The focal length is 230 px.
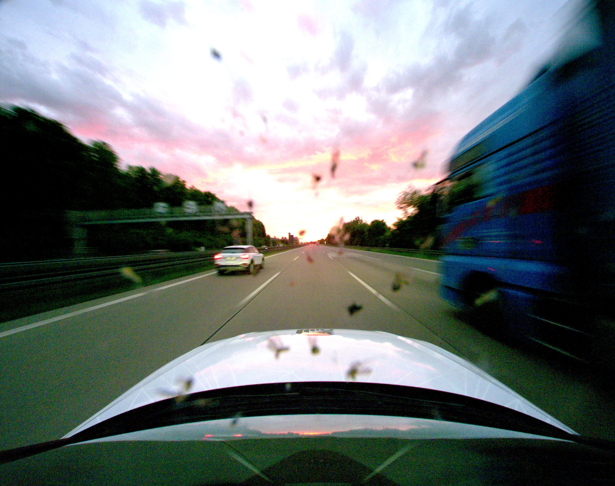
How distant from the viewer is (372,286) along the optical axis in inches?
307

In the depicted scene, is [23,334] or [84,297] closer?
[23,334]

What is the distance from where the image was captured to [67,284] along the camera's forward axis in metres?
6.49

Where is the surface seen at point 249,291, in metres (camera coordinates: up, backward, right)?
(-1.56, -7.33, -1.99)

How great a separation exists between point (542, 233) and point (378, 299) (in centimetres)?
387

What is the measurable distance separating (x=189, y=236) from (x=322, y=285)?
224 ft

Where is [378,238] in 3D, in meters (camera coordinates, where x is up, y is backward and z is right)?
(0.75, -51.44, 14.86)

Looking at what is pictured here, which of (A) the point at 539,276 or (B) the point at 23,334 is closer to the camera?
(A) the point at 539,276

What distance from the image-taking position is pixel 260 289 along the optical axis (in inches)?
299

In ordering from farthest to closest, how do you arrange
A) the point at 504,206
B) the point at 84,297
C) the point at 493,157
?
the point at 84,297, the point at 493,157, the point at 504,206

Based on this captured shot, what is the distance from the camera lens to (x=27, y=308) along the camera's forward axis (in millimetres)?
5459

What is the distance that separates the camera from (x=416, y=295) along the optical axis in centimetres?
650

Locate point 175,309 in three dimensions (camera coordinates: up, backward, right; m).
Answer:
(-1.57, -5.42, -3.22)

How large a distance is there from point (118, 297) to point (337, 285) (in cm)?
682

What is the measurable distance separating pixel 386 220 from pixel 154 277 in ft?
159

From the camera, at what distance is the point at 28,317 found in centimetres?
505

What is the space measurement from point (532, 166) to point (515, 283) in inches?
63.9

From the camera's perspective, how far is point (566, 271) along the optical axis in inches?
97.8

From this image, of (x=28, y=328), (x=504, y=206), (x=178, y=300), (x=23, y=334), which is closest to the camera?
(x=504, y=206)

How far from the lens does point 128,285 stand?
27.9ft

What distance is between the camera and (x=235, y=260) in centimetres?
950

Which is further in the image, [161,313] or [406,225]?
[406,225]

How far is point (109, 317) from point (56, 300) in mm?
2968
